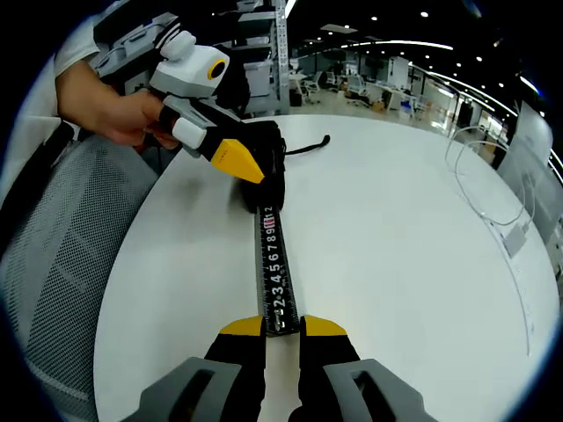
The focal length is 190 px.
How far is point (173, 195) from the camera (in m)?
0.235
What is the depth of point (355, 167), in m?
0.262
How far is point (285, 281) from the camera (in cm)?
12.7
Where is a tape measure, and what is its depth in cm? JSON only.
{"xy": [274, 277], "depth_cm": 13.0}
